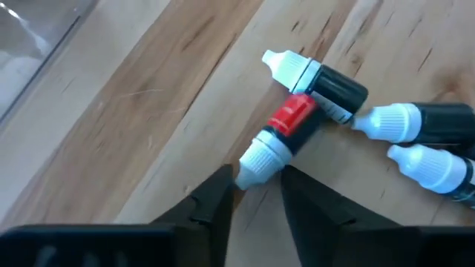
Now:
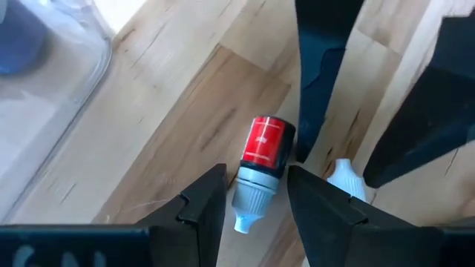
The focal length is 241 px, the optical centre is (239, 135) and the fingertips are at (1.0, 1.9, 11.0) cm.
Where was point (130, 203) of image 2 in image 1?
[119, 93]
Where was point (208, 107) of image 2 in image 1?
[189, 16]
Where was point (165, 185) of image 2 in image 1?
[151, 78]
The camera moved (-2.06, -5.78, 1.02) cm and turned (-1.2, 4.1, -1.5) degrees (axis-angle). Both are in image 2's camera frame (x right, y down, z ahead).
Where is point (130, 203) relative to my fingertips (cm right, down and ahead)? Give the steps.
Same point in image 1: (119, 93)
Lens distortion: small
Corrected for the turn = (119, 93) rotated by (1.2, -4.1, 1.5) degrees = (97, 83)
Parallax in y = 83 - 203 = -120 px
Pixels from centre = 83 - 135 = -52 px
Depth = (focal length × move down - pixels from centre × move ahead) / parallax = (241 × (-5.78) - (-52) × 1.02) / (-120) = (-1392.98 - (-53.04)) / (-120) = -1339.94 / (-120) = 11.2 cm
Right of the camera = (x - centre x) × depth / focal length = (130 - 239) × 11.2 / 241 = -5.1 cm
Down from the camera = (y - centre y) × depth / focal length = (203 - 135) × 11.2 / 241 = 3.2 cm
From the fingertips = (right, down, depth) - fingertips = (-5.1, 3.2, 11.2) - (1.0, 1.9, 11.0) = (-6.1, 1.3, 0.2) cm
Between the fingers? no
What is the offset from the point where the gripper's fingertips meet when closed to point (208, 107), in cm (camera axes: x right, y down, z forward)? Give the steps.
Same point in image 1: (189, 16)
Lens distortion: small
Corrected for the turn = (189, 16) rotated by (1.2, -4.1, 1.5) degrees = (173, 6)
Parallax in y = 6 - 107 = -101 px
Pixels from centre = 6 - 135 = -129 px
Depth = (focal length × move down - pixels from centre × move ahead) / parallax = (241 × (-5.78) - (-129) × 1.02) / (-101) = (-1392.98 - (-131.58)) / (-101) = -1261.4 / (-101) = 12.5 cm
Right of the camera = (x - centre x) × depth / focal length = (208 - 239) × 12.5 / 241 = -1.6 cm
Down from the camera = (y - centre y) × depth / focal length = (107 - 135) × 12.5 / 241 = -1.5 cm
From the fingertips = (right, down, depth) - fingertips = (-1.6, -1.5, 12.5) - (1.0, 1.9, 11.0) = (-2.6, -3.4, 1.5) cm
Between the fingers? no
